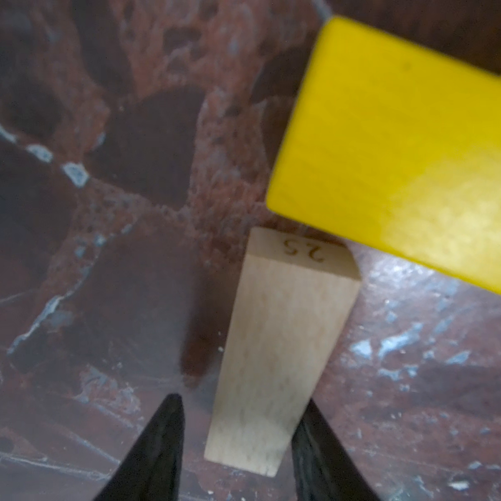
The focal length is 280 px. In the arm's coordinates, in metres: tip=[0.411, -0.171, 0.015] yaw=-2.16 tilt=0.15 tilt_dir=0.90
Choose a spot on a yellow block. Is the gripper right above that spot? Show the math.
Yellow block: pixel (432, 162)
Going straight down, the gripper lands at: (240, 397)
Gap right in the picture ≈ 0.034 m
Gap up in the picture ≈ 0.079 m
Picture right, in the arm's axes = (cos(yaw), sin(yaw)) = (cos(-2.16), sin(-2.16)) = (-0.556, -0.831)
Picture up, in the arm's axes = (-sin(yaw), cos(yaw)) = (0.831, -0.556)
Move = gap right × picture right + gap up × picture up = 0.034 × (-0.556, -0.831) + 0.079 × (0.831, -0.556) = (0.047, -0.072) m
Goal = tip + move = (0.411, -0.171) + (0.047, -0.072) = (0.458, -0.243) m
Distance to move = √(0.047² + (-0.072)²) = 0.086 m
Lined up (within 0.02 m)? 0.086 ≥ 0.02, so no
